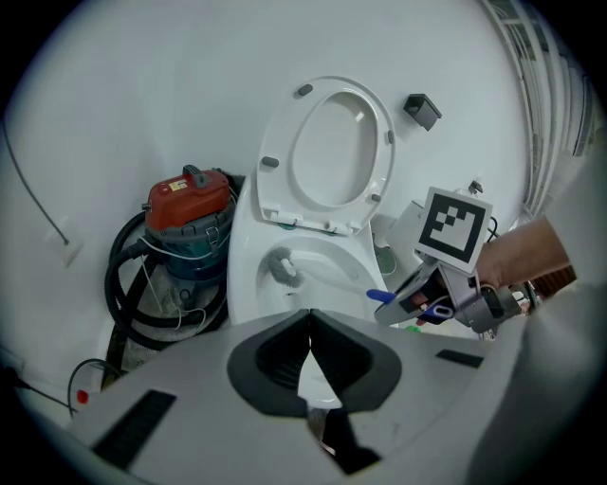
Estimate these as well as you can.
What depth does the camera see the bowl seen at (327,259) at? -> 46.4 centimeters
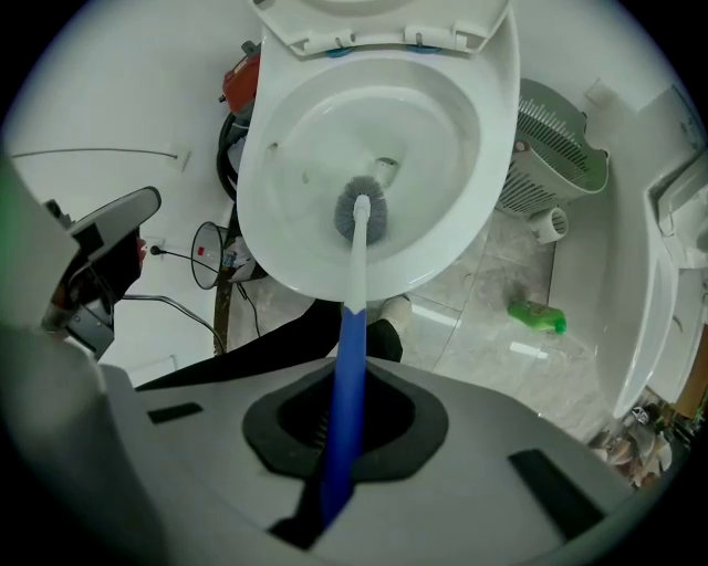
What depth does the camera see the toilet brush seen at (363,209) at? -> 21.8 centimeters
